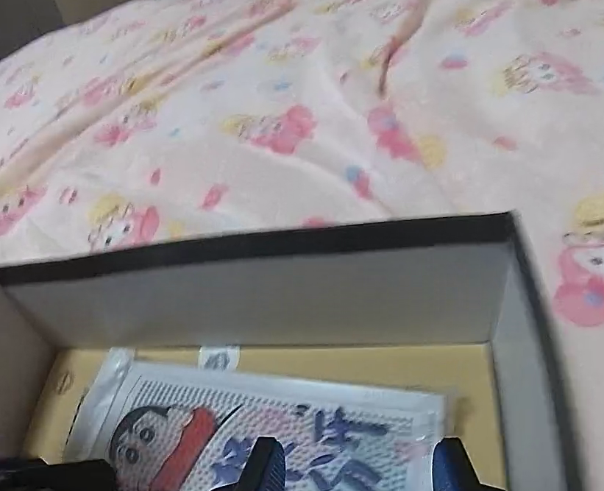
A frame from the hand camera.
Q: How do the spot at pixel column 109, row 26 and the spot at pixel column 460, row 109 compare, which is closer to the camera?
A: the spot at pixel column 460, row 109
Q: What distance is the spot at pixel column 241, row 165 from the camera at?
A: 39.5 cm
Q: Along the viewing direction, how far away is the spot at pixel column 329, row 429?
A: 19.1 cm
Q: Depth of the spot at pixel column 465, row 15 minus depth of the spot at pixel column 377, row 104?
A: 10.6 cm
Q: If I'm looking through this camera, how far away is the spot at pixel column 168, row 431?
A: 21.7 cm
Q: Distance of the spot at pixel column 168, row 431 relative to the spot at pixel column 241, row 165?
A: 24.3 cm
